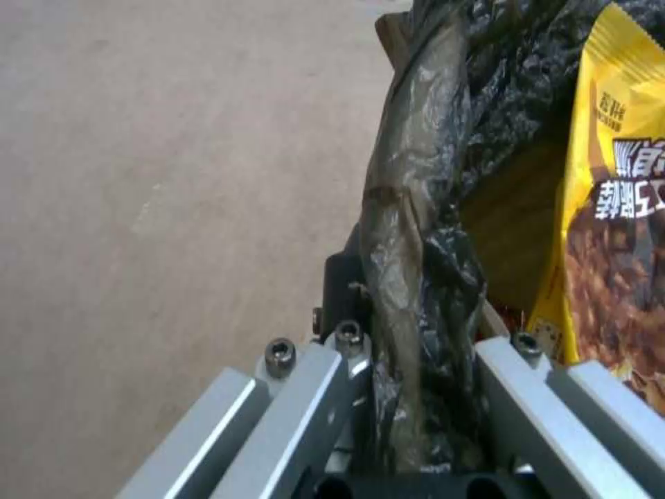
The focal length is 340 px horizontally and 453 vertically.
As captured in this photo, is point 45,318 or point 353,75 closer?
point 45,318

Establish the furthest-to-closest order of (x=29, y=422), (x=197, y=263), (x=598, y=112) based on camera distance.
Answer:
(x=197, y=263), (x=29, y=422), (x=598, y=112)

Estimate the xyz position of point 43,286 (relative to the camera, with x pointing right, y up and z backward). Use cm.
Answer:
(-40.1, -3.4, -47.7)

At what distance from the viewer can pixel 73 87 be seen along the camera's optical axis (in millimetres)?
767

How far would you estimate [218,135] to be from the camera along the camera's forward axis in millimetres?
707

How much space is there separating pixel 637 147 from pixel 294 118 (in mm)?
691

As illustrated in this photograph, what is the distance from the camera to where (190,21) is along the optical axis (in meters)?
1.016

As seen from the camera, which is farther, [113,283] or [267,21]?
[267,21]

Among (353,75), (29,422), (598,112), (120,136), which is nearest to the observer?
(598,112)

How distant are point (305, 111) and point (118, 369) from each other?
54.5 cm

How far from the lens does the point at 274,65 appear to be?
2.953 ft

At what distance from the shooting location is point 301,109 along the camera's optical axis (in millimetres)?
789

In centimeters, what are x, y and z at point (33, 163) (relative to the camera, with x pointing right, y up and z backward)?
(-53.6, 12.2, -61.5)

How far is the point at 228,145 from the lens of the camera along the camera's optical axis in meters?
0.691

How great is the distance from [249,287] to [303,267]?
0.085m

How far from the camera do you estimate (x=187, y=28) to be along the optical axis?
3.227 feet

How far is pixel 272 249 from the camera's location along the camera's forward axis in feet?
1.779

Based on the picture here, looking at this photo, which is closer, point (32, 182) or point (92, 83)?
point (32, 182)

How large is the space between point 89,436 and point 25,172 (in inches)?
17.17

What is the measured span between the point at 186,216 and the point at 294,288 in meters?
0.217

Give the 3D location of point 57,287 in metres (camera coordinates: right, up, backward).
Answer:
(-0.384, -0.035, -0.478)

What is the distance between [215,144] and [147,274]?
26.7cm

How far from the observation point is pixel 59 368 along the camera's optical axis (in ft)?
1.371
